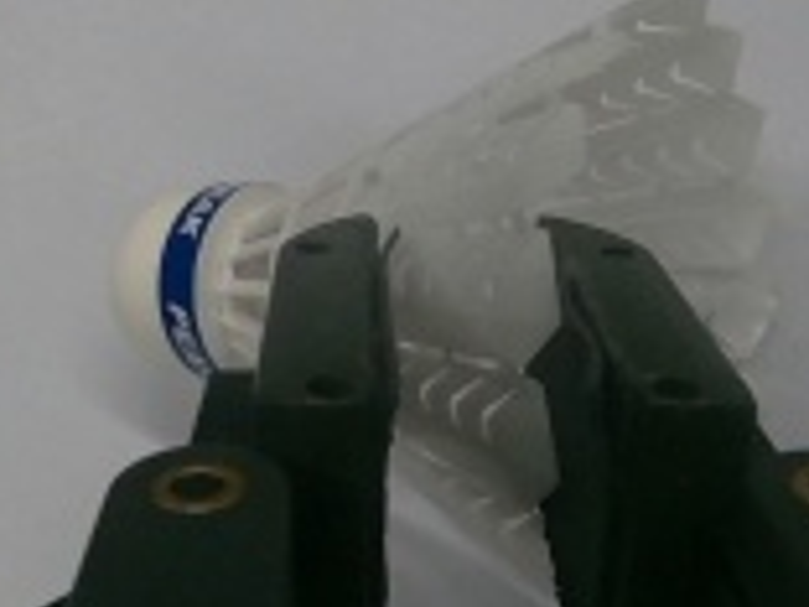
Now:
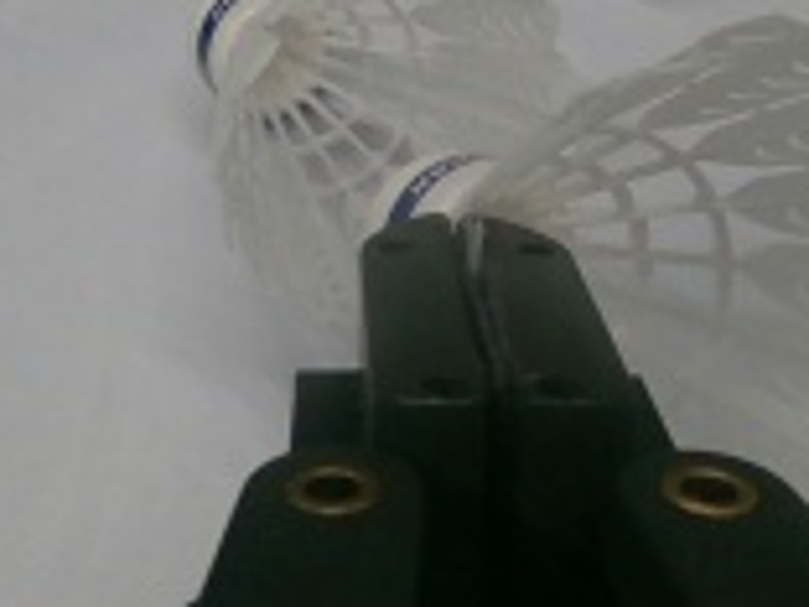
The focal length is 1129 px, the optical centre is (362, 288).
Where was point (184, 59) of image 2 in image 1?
out of view
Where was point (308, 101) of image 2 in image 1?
out of view
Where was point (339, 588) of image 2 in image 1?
on the gripper
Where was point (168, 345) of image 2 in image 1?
out of view
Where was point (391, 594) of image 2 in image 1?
on the gripper
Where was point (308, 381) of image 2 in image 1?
on the gripper
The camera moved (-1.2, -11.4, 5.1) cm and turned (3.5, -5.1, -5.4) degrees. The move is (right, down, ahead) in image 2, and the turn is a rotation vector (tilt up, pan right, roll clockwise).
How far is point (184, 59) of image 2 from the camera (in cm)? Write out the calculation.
Same point in image 1: out of view, so can't triangulate
Depth by eye: about 24.7 cm
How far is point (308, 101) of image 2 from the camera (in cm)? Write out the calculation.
Same point in image 1: out of view, so can't triangulate
Depth by eye: about 20.1 cm
